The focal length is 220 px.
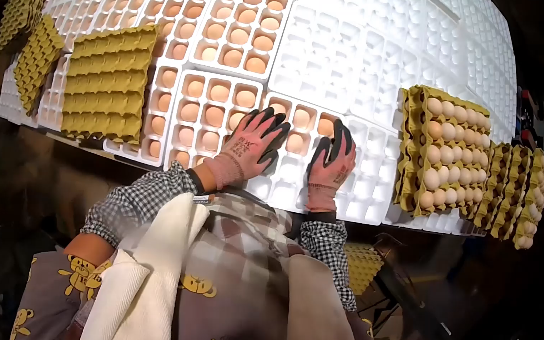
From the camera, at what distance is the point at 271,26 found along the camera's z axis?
42.5 centimetres

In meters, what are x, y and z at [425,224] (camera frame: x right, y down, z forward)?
(0.478, 0.169, 0.539)

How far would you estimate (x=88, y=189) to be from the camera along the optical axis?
115.1cm

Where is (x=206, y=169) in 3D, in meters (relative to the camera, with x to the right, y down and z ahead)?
(-0.112, -0.001, 0.365)

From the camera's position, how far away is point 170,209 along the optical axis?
203mm

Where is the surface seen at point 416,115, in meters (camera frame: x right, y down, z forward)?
(0.326, -0.120, 0.404)

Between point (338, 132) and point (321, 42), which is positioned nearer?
point (338, 132)

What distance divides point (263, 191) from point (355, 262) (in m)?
0.892

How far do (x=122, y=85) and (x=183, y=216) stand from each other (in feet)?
1.248

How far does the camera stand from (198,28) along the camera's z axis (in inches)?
15.56

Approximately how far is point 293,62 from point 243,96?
0.153 m

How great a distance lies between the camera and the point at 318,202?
1.299 feet

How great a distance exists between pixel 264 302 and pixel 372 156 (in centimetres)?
47.0

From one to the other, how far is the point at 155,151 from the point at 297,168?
0.345 m

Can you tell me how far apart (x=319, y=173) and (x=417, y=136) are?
261 millimetres

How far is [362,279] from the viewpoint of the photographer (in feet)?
3.720

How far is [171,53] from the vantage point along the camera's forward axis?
0.425 m

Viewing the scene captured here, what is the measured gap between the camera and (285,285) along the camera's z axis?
0.191 metres

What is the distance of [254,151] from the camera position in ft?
1.279
